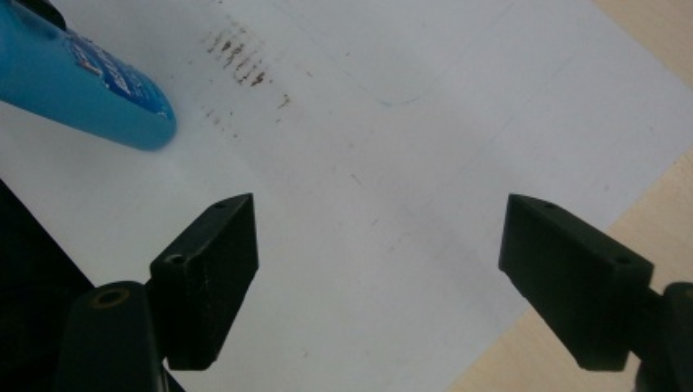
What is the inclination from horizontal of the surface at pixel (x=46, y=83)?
89 deg.
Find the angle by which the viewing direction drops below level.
85 deg.
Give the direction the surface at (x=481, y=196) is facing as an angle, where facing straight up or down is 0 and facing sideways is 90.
0 deg.
